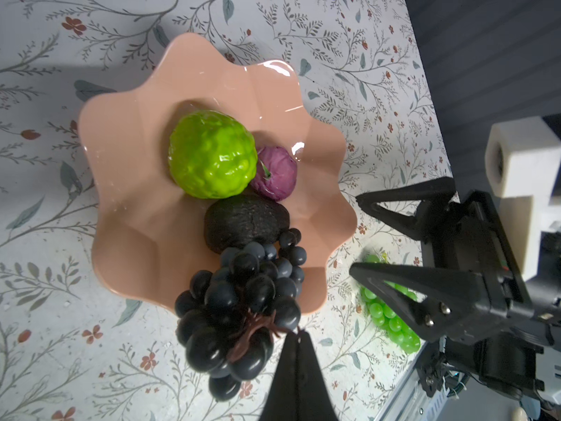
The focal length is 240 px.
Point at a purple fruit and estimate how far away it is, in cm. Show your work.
Location: (275, 173)
Edge pixels: (269, 197), (281, 146)
Apparent span = √((281 - 269)² + (197 - 146)²) = 52 px
Actual span ≈ 5.0 cm
Distance from the camera = focal length × actual span / apparent span = 240 × 5.0 / 52 = 23.1 cm
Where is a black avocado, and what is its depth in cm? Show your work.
Location: (245, 222)
Edge pixels: (203, 226), (287, 210)
Apparent span = √((287 - 203)² + (226 - 210)²) = 86 px
Actual span ≈ 8.2 cm
Distance from the camera = focal length × actual span / apparent span = 240 × 8.2 / 86 = 22.9 cm
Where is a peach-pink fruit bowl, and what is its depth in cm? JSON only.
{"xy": [134, 164], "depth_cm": 18.7}
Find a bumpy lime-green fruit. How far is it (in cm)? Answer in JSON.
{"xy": [213, 153], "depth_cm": 18.4}
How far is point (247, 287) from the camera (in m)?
0.13
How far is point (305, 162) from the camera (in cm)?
29.5
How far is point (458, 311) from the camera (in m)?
0.15
